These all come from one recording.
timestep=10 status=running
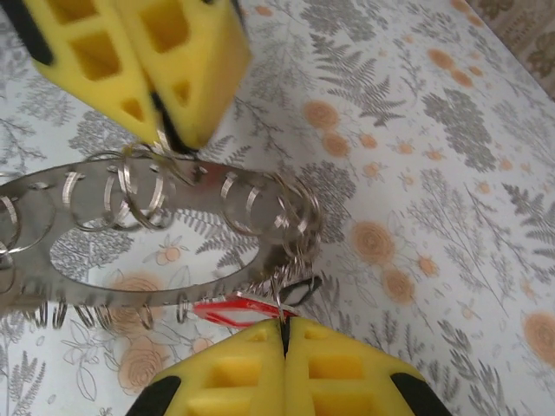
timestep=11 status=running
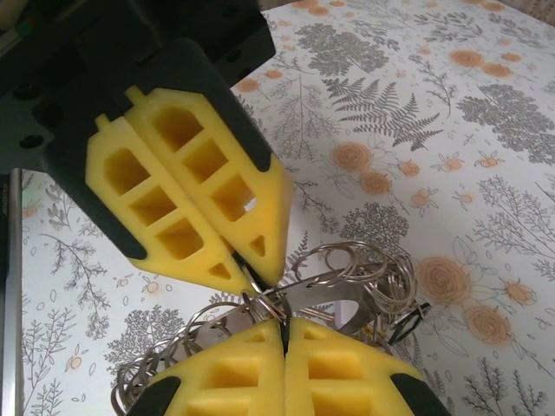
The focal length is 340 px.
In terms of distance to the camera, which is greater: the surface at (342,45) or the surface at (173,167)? The surface at (342,45).
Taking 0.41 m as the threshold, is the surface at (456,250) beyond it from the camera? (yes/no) No.
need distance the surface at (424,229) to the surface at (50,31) Approx. 0.280 m.
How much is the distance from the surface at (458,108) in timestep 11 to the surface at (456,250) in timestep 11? Approx. 0.188 m.
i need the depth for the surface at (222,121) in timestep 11 Approx. 0.087 m.
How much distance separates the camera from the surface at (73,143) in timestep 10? Approx. 0.273 m.
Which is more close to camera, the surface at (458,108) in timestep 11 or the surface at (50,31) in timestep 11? The surface at (50,31) in timestep 11.
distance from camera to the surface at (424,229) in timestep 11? Approx. 0.288 m.
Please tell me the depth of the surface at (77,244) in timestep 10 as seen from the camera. Approx. 0.236 m.
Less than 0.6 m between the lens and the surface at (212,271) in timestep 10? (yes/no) Yes.
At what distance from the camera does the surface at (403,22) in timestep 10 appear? Approx. 0.493 m.
